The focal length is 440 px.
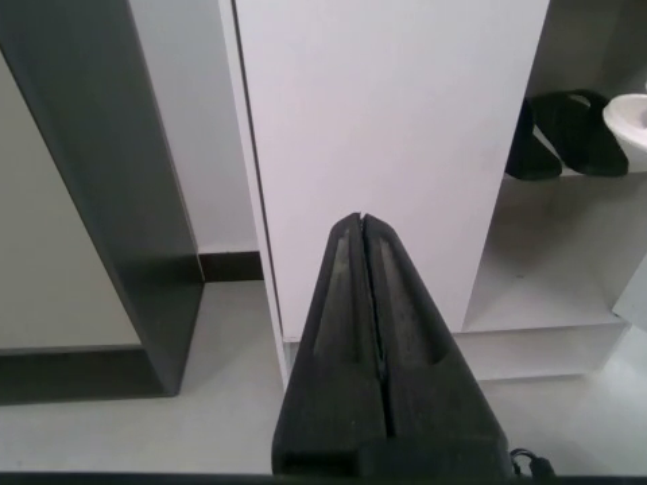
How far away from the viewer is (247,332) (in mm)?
782

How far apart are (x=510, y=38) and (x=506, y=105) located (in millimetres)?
58

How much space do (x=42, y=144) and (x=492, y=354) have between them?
655mm

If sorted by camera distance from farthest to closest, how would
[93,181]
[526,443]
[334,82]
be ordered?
[526,443] > [93,181] > [334,82]

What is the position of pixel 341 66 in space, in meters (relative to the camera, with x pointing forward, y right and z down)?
(0.370, 0.015, -0.148)

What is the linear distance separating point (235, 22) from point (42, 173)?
245mm

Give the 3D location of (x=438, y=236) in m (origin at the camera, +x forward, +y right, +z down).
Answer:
(0.487, 0.128, -0.007)

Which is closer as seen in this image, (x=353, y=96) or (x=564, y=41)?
(x=353, y=96)

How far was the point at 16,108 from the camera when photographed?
1.276 feet

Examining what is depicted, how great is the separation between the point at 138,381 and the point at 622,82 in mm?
824

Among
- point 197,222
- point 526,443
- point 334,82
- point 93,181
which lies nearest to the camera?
point 334,82

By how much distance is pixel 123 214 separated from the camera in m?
0.543

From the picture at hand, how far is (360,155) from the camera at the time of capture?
42.3cm

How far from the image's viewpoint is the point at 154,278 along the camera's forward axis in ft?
2.063

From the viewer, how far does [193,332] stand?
30.84 inches

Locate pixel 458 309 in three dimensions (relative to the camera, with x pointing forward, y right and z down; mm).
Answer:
(564, 175, 86)

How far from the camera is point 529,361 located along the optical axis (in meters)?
0.677

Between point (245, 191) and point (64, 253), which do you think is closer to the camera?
point (64, 253)

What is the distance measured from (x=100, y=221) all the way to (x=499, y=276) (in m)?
0.554

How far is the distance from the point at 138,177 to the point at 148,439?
0.382 metres

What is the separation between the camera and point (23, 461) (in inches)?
24.56

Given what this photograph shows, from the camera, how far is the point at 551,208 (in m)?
0.779

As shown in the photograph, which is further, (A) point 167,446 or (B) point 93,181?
(A) point 167,446
